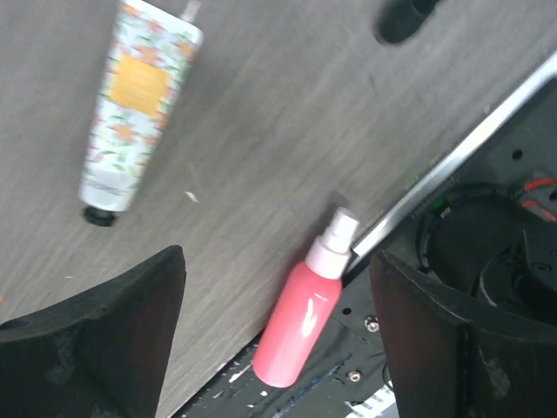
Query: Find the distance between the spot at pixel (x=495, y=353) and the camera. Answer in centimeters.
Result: 6.2 cm
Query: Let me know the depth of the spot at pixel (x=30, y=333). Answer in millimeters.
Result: 66 mm
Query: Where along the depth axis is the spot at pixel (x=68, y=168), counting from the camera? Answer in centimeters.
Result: 21.2 cm
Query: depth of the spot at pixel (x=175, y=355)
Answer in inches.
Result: 10.6 in
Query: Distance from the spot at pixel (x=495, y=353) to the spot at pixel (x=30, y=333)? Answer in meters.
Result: 0.081 m
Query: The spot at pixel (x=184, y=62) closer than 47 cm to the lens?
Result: Yes
